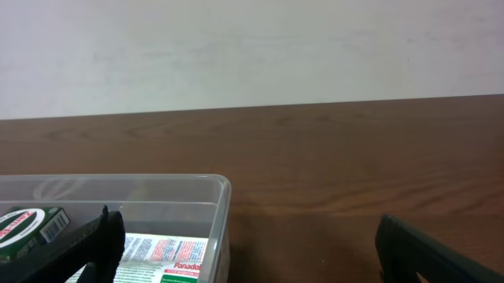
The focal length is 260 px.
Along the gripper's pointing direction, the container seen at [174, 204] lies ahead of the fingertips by 142 mm.
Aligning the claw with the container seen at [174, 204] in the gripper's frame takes 79 mm left and 101 mm down.
